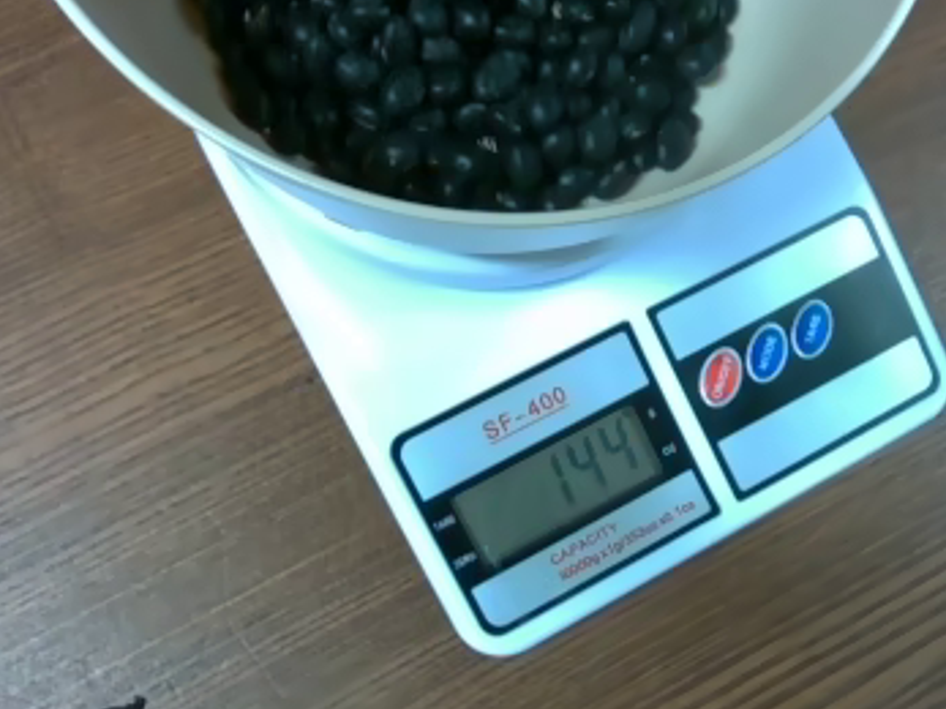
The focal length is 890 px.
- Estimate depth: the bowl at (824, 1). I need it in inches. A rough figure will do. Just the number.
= 7
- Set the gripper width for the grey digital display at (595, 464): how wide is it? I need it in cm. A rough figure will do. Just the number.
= 2
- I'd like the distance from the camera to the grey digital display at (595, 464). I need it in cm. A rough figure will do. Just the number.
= 23
